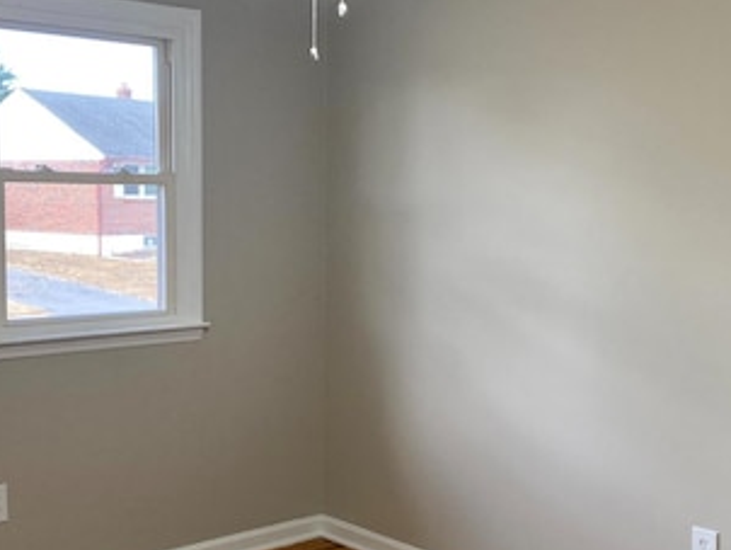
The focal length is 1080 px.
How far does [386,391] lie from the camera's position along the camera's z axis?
4155mm

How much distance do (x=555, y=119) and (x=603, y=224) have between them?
1.27ft

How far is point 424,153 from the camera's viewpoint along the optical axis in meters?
3.92

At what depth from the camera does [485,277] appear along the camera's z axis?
3.73 m

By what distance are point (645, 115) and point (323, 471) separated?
2049 millimetres

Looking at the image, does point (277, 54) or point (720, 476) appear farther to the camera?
point (277, 54)

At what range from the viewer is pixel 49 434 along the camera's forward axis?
3699 millimetres

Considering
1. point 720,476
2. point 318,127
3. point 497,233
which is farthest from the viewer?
point 318,127

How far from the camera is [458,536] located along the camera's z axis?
3882 millimetres

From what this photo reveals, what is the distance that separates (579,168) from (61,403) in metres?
1.91

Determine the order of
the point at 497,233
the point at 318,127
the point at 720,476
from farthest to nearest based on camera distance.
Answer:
the point at 318,127, the point at 497,233, the point at 720,476

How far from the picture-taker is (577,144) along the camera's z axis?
341 centimetres

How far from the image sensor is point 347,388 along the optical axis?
433 centimetres

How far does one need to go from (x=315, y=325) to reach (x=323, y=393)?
0.93ft

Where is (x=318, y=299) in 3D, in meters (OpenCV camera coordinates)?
(-0.19, 0.10, 4.38)

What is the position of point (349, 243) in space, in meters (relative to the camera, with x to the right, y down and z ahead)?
(-0.06, -0.12, 4.27)

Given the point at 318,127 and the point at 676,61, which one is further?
the point at 318,127

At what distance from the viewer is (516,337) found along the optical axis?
3.63 meters

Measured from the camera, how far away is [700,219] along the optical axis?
3.08m

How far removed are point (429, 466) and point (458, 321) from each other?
1.88 ft

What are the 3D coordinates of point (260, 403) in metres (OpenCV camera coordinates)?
(-0.41, 0.50, 4.23)

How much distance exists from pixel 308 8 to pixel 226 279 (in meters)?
1.11
